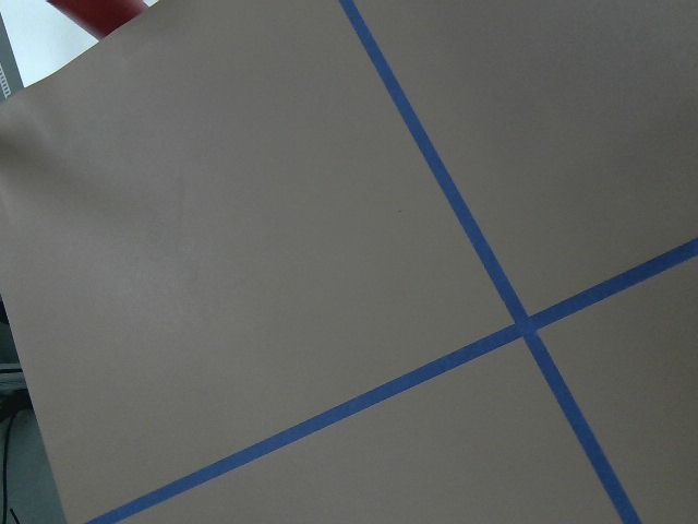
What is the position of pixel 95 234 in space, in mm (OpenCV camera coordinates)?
(-223, -27, 444)

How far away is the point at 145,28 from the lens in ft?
1.518

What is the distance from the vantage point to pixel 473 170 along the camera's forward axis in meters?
0.366

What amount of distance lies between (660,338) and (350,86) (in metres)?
0.283

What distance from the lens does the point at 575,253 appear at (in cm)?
34.1

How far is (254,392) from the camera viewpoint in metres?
0.386

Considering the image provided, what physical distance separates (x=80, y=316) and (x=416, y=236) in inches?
11.62

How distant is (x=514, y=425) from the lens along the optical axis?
33.6 centimetres

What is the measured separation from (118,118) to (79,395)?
0.244 metres

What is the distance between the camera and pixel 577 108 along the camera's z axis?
1.159ft

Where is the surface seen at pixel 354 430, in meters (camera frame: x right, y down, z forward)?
(0.004, 0.118, 0.363)

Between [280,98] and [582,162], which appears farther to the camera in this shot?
[280,98]

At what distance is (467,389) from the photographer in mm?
347

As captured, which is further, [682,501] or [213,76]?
[213,76]

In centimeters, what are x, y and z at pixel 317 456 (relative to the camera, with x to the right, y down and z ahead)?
(-2.3, 13.9, 36.7)

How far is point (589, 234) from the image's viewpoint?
0.340 meters

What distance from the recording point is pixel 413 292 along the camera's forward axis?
365 millimetres

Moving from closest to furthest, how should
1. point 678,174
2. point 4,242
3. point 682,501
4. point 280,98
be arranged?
point 682,501, point 678,174, point 280,98, point 4,242

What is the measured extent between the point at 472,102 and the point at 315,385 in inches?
9.41

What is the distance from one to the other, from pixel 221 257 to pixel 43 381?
195 millimetres

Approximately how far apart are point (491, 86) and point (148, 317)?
0.324 meters

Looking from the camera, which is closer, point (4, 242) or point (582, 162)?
point (582, 162)

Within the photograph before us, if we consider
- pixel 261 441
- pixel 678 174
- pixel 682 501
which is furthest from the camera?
pixel 261 441
